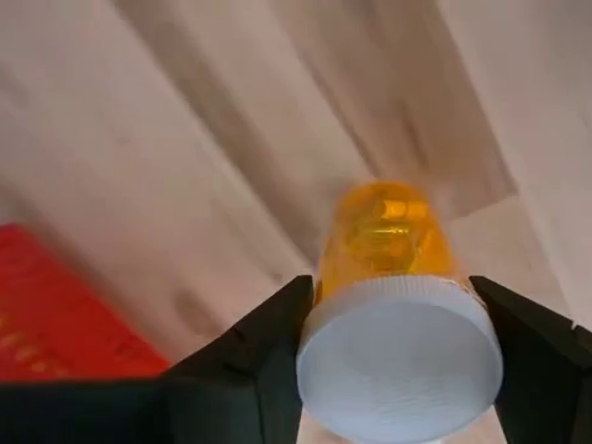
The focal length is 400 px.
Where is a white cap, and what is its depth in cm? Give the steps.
Pixel: (398, 358)
Edges: (297, 360), (501, 360)
Size in the image = 501 - 297 = 204 px
Actual size: about 4.0 cm
Distance = focal length * actual size / size in the image = 400 * 4.0 / 204 = 7.8 cm
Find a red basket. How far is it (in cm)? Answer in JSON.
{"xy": [40, 332], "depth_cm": 15.4}
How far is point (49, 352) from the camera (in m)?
0.153
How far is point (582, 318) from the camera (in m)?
0.173
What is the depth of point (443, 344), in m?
0.077
